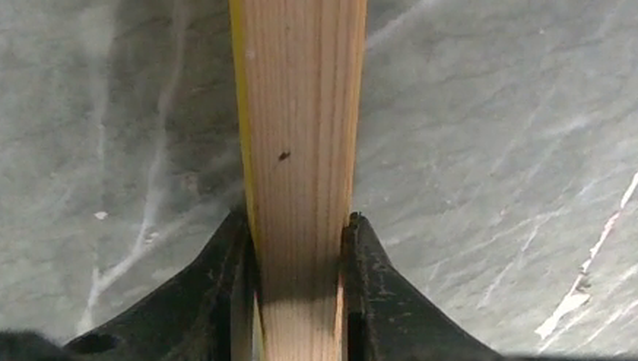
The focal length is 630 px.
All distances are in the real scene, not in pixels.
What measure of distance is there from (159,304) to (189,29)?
0.152 feet

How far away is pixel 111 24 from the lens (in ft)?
0.339

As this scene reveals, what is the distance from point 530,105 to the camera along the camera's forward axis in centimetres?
15.3

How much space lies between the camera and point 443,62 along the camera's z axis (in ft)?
0.435

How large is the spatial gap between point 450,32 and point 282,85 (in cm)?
4.5

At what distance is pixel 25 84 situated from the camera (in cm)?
10.7

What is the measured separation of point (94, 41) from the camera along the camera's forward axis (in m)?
0.105

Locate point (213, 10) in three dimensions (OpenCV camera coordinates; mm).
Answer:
(-18, -29, 107)

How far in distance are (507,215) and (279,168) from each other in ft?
0.329

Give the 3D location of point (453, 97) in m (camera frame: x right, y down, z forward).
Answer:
(0.031, -0.019, 0.142)

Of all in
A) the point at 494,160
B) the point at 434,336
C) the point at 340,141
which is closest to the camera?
the point at 434,336

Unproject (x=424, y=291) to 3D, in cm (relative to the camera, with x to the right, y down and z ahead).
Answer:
(1.7, 1.7, 10.0)

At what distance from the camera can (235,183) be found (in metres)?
0.141

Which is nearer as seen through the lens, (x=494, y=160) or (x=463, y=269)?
(x=494, y=160)

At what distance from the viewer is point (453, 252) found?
0.638ft

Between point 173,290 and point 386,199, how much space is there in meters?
0.073

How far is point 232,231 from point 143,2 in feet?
0.164

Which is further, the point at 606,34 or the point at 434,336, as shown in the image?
the point at 606,34

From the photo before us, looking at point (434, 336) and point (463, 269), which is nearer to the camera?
point (434, 336)

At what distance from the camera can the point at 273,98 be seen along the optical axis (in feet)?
0.336

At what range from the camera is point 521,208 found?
188 millimetres

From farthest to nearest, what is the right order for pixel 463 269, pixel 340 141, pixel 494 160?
pixel 463 269 → pixel 494 160 → pixel 340 141

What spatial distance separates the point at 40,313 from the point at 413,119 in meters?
0.101
